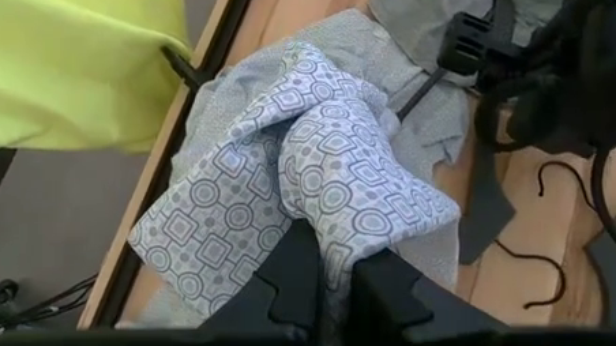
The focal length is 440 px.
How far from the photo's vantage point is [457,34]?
36.8 centimetres

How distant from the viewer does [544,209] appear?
0.450m

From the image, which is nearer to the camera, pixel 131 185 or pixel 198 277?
pixel 198 277

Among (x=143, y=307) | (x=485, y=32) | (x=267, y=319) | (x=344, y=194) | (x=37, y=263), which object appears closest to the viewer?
(x=267, y=319)

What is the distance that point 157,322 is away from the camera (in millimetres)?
454

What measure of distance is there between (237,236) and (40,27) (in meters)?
0.373

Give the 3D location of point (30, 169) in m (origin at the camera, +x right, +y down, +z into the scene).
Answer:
(-0.919, -0.011, 1.406)

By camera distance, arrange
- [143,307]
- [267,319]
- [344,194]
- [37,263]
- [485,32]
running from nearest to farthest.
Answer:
[267,319], [344,194], [485,32], [143,307], [37,263]

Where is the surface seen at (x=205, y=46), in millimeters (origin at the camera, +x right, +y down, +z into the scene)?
(-125, -152, 524)

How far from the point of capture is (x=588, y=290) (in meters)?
0.428

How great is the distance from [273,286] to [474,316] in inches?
1.17

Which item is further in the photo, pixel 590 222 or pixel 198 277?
pixel 590 222

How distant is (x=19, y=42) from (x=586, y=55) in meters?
0.426

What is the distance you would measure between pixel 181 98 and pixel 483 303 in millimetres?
389

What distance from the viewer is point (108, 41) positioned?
1.448ft

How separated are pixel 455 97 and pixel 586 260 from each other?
201 mm

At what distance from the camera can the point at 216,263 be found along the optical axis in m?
0.113

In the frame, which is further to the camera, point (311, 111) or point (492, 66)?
point (492, 66)

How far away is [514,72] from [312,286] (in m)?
0.362

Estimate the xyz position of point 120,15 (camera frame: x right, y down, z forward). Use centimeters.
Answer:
(-20.4, -17.1, 46.4)

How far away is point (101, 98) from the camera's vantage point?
479mm

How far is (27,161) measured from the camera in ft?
4.642

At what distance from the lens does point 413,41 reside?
0.468 meters
